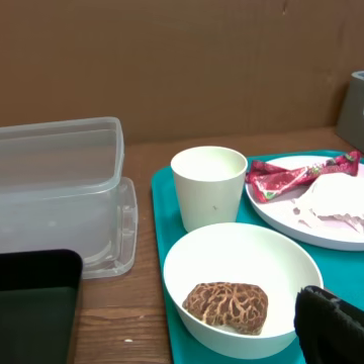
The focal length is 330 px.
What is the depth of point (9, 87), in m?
0.57
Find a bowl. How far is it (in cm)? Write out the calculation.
Pixel: (241, 288)
Edges: (205, 345), (266, 228)
Span in pixels = sqrt((266 - 205)^2 + (345 - 228)^2) = 132 px
Actual span ≈ 11.2 cm
Distance = focal length * actual span / span in pixels = 330 * 11.2 / 132 = 28.0 cm
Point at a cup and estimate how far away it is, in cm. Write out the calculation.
Pixel: (209, 186)
Edges: (177, 192), (244, 178)
Span in pixels = sqrt((244 - 177)^2 + (192 - 178)^2) = 68 px
Actual span ≈ 6.6 cm
Distance = focal length * actual span / span in pixels = 330 * 6.6 / 68 = 32.0 cm
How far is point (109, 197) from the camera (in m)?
0.29
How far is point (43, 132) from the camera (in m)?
0.43
